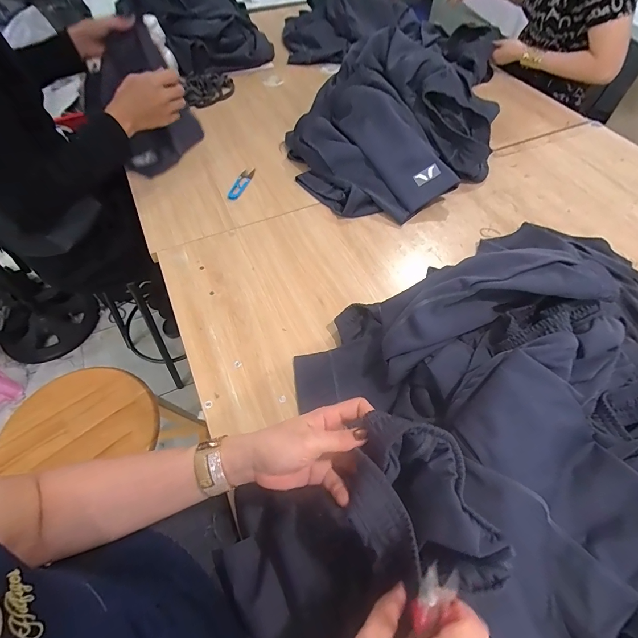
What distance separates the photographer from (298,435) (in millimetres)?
321

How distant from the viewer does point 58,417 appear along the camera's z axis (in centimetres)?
66.8

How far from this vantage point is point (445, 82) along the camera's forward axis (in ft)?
2.438

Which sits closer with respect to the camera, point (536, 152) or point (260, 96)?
point (536, 152)

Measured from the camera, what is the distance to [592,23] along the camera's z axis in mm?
923

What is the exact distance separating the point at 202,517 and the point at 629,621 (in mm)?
426

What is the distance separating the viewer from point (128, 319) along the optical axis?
4.727 ft

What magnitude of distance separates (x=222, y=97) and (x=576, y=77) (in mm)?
993

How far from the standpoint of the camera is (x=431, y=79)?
0.723 m

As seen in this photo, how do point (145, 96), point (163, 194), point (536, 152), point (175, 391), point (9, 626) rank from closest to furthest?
point (9, 626)
point (145, 96)
point (163, 194)
point (536, 152)
point (175, 391)

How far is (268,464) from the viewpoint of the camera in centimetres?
32.1

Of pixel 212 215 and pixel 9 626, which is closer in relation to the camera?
pixel 9 626

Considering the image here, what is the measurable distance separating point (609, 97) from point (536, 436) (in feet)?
6.663

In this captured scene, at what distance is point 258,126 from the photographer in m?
0.938

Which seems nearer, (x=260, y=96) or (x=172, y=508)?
(x=172, y=508)

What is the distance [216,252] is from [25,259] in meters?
0.415

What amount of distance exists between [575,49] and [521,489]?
1225 millimetres

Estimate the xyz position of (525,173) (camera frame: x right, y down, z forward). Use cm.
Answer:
(48.6, -34.3, 85.7)

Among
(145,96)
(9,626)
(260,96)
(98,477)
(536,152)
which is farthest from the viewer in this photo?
(260,96)

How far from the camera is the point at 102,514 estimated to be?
1.027 ft

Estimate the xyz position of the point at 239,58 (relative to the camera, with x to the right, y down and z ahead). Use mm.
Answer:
(-244, -802, 1085)

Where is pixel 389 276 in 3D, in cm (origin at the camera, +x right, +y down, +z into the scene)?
(13.3, -8.1, 68.6)

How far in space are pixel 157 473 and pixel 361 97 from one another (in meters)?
0.802
